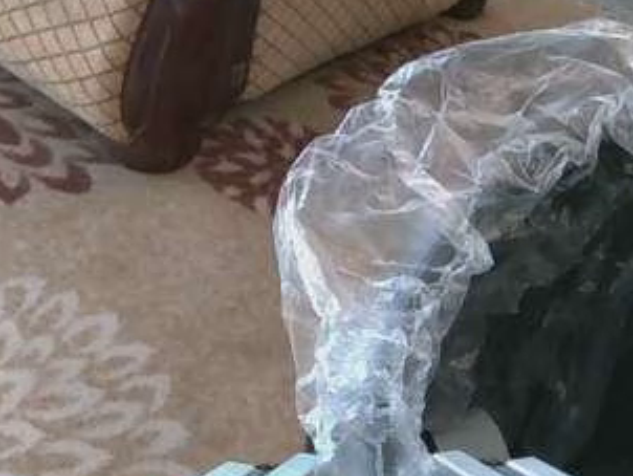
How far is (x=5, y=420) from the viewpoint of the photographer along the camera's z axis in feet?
2.123

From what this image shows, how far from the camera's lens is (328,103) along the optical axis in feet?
3.808

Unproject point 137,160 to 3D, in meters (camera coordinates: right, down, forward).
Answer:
(-0.200, -0.086, 0.926)

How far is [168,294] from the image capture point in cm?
79.6

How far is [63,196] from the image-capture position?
87.8 cm

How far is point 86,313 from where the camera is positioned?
2.471 feet

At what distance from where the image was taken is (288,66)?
3.502 feet

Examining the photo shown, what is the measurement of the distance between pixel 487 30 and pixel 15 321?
105.3cm

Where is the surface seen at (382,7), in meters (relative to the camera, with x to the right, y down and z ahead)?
(0.095, -0.332, 1.197)

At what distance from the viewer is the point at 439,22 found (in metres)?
1.461

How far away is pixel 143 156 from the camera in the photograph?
91.8 centimetres

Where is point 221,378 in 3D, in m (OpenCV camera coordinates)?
(-0.084, 0.125, 0.730)

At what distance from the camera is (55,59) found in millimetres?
850

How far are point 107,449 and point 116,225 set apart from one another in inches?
11.10
